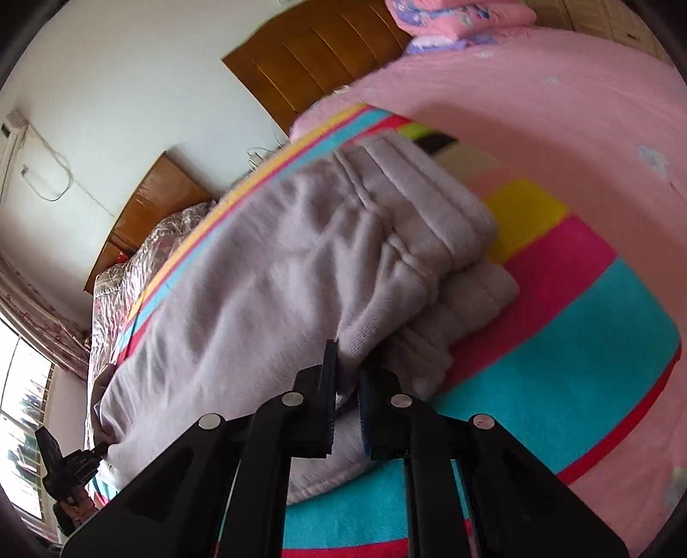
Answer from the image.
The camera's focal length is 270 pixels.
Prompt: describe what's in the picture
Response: A black gripper is at a folded greyish fabric item on a colorful striped cloth over a pink bed, with a second gripper and a window at the left.

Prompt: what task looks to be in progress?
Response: It looks like two grippers are folding or handling a soft cloth item on a bed.

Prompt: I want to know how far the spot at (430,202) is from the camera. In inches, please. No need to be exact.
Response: 6 in

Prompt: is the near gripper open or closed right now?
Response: Mostly closed, with a small gap

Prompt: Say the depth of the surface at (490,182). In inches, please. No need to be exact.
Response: 6 in

